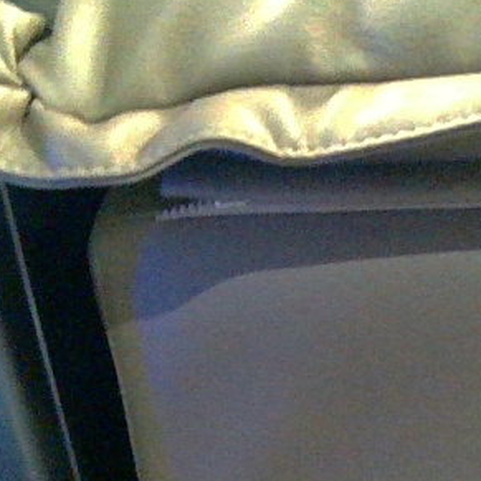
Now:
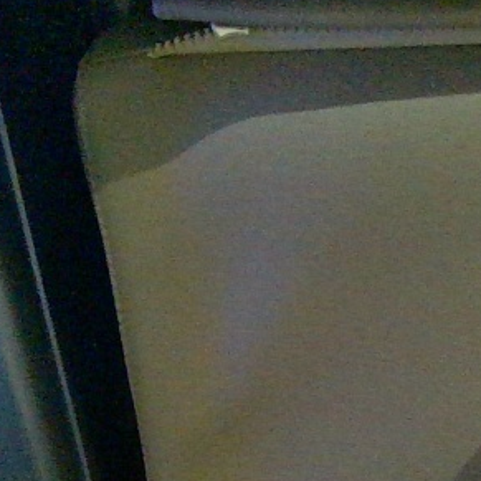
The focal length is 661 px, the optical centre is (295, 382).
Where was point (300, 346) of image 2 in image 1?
[296, 458]
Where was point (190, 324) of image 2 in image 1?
[196, 440]
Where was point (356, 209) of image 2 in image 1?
[346, 346]
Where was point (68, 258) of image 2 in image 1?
[84, 378]
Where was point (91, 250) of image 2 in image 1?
[104, 367]
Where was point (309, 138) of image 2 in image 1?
[303, 288]
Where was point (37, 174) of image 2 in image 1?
[56, 311]
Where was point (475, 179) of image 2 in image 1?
[452, 322]
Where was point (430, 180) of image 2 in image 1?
[412, 323]
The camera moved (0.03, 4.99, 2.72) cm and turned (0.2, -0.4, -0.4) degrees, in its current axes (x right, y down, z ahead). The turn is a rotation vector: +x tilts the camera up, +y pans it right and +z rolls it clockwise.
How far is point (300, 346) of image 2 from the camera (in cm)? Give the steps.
Match in image 1: (296, 458)
Lens distortion: small
With the camera's turn undone = (296, 458) rotated by (-0.2, 0.4, 0.4) degrees = (300, 460)
Parallax in y = 460 - 346 = 114 px
Pixels from centre = 460 - 382 = 78 px
Depth = (focal length * move down - pixels from centre * move ahead) / parallax = (661 * 4.99 - 78 * 2.72) / 114 = (3298.39 - 212.16) / 114 = 3086.23 / 114 = 27.1 cm
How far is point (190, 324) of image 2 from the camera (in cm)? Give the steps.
Match in image 1: (196, 440)
Lens distortion: small
With the camera's turn undone = (196, 440) rotated by (-0.2, 0.4, 0.4) degrees = (200, 442)
Parallax in y = 442 - 324 = 118 px
Pixels from centre = 442 - 382 = 60 px
Depth = (focal length * move down - pixels from centre * move ahead) / parallax = (661 * 4.99 - 60 * 2.72) / 118 = (3298.39 - 163.2) / 118 = 3135.19 / 118 = 26.6 cm
